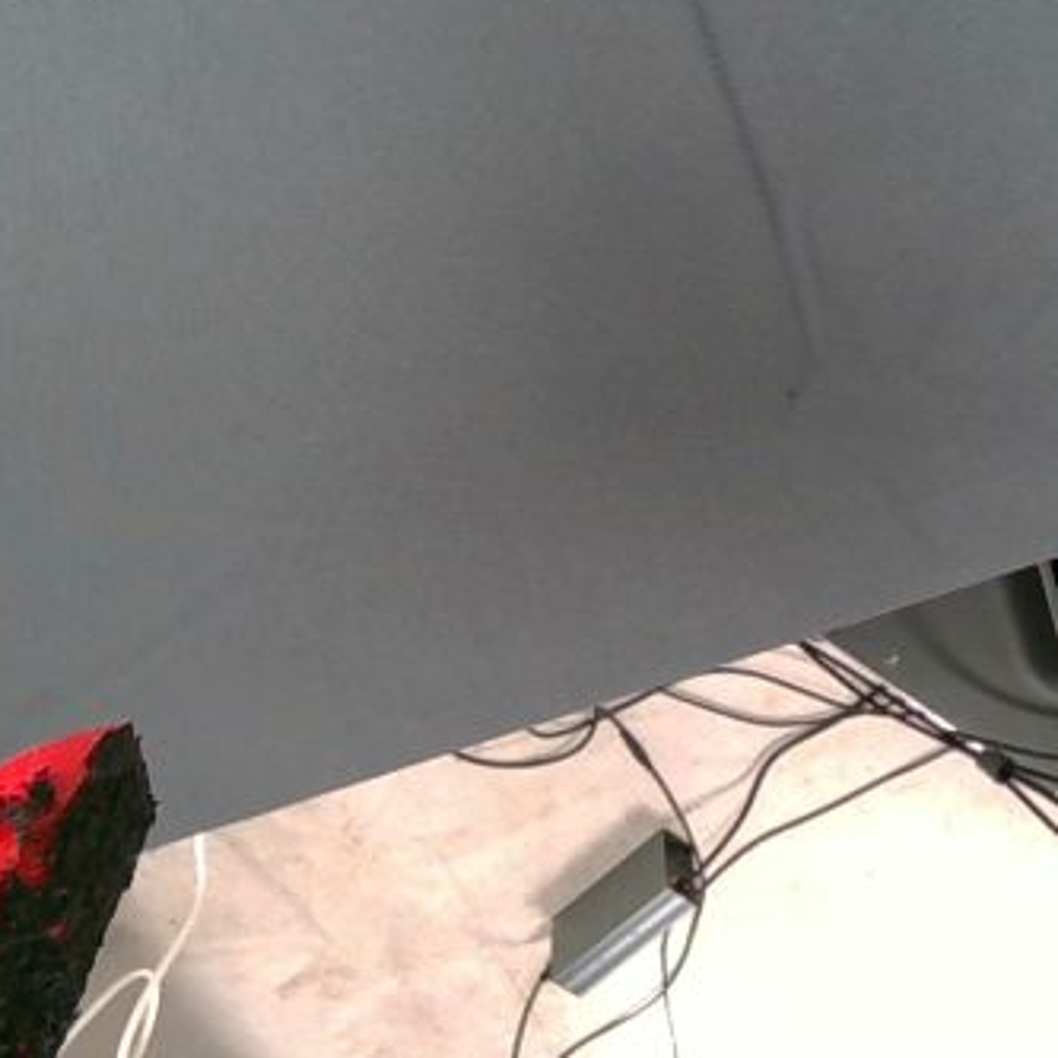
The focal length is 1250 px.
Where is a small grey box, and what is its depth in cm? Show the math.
Pixel: (643, 897)
Opposite edges: (550, 971), (690, 855)
Apparent size = √((690 − 550)² + (971 − 855)²) = 182 px
Physical size ≈ 23.6 cm
Depth = focal length × physical size ÷ apparent size = 1250 × 23.6 ÷ 182 = 162.1 cm
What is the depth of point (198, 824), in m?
0.33
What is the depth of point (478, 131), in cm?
24.9
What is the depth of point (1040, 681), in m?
1.04
